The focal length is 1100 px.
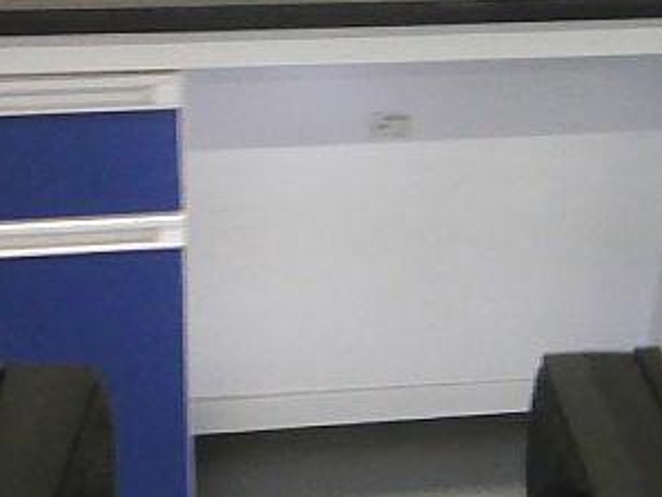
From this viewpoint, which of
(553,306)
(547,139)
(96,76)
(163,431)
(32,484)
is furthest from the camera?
(553,306)

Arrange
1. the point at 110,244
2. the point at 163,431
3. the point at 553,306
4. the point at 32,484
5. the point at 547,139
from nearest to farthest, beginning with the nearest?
the point at 32,484 < the point at 110,244 < the point at 163,431 < the point at 547,139 < the point at 553,306

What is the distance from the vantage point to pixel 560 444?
106mm

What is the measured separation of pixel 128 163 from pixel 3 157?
115 mm

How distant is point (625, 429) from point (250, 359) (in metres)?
1.502

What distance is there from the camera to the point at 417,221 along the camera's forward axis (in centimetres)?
152.9

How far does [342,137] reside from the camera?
145.3 cm

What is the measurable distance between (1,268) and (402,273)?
2.105 ft

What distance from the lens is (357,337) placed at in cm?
160.0

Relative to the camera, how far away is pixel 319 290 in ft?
5.109

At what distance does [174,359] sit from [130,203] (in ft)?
0.585

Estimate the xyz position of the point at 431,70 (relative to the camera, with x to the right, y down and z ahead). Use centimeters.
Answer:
(13.0, -23.2, 142.1)

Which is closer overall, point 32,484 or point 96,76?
point 32,484

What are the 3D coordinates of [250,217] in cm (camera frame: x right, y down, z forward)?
(-11.0, -4.2, 149.0)

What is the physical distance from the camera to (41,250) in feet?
3.536

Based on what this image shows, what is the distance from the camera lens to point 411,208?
151.9 centimetres

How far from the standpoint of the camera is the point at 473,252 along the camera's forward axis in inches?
61.64

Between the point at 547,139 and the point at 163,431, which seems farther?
the point at 547,139

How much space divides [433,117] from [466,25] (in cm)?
43.5

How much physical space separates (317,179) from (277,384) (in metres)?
0.326

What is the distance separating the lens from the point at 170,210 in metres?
1.082

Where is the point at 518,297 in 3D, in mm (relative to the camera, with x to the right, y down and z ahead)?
(269, 71, 1610)
